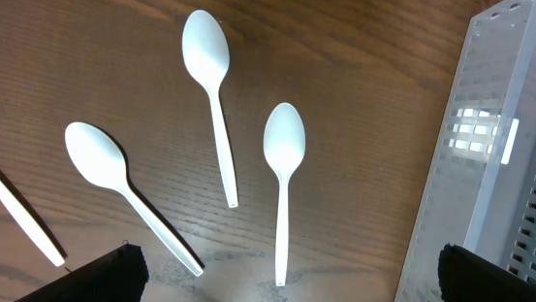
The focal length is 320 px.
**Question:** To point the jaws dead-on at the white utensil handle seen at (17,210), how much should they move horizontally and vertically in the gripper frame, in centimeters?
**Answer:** Left by 22.5 cm, down by 8.6 cm.

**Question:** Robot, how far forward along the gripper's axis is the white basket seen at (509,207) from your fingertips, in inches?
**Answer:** 7.5 in.

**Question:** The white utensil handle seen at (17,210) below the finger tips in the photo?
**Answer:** No.

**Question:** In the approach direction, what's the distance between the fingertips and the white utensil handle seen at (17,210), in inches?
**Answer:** 5.5 in.

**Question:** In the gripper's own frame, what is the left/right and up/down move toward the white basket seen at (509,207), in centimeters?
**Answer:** Right by 22.5 cm, down by 11.8 cm.

